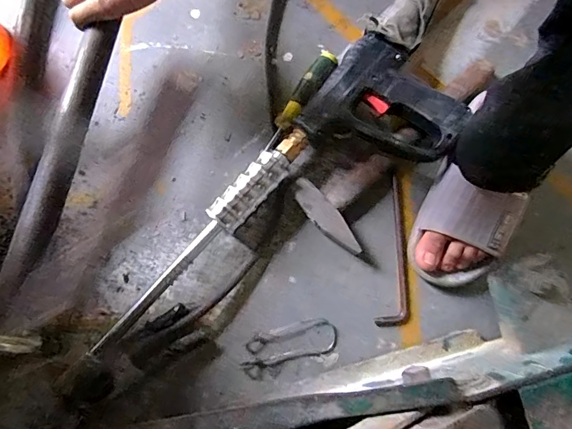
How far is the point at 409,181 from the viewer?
1.695 ft

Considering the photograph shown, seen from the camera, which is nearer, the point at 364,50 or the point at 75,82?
the point at 75,82

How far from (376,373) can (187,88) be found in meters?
0.421

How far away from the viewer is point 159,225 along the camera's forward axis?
0.500 metres

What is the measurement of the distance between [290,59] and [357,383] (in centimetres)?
40.9

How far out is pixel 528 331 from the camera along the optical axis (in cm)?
39.1

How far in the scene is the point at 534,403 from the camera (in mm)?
339

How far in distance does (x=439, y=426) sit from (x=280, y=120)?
1.191ft

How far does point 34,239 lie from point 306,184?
286mm

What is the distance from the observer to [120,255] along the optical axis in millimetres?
494

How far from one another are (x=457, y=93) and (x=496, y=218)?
0.553ft

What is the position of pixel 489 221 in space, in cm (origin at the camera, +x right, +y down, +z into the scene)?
(22.7, 0.7, 45.4)

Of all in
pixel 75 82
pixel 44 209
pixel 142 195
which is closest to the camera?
pixel 44 209

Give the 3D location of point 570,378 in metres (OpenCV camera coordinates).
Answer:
(0.239, 0.138, 0.342)

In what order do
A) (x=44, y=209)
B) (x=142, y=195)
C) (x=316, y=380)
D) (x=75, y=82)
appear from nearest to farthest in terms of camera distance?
1. (x=44, y=209)
2. (x=75, y=82)
3. (x=316, y=380)
4. (x=142, y=195)

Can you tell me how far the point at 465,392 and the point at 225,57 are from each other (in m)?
0.468

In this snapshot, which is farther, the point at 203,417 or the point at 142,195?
the point at 142,195

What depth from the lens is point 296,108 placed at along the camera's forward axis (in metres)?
0.505

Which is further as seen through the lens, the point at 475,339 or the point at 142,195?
the point at 142,195

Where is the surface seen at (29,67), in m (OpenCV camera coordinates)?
(-0.337, -0.193, 0.536)

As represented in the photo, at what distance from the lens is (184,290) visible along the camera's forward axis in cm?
48.4

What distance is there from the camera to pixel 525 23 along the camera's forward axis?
0.535 meters

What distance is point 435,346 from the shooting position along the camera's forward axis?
1.533 ft
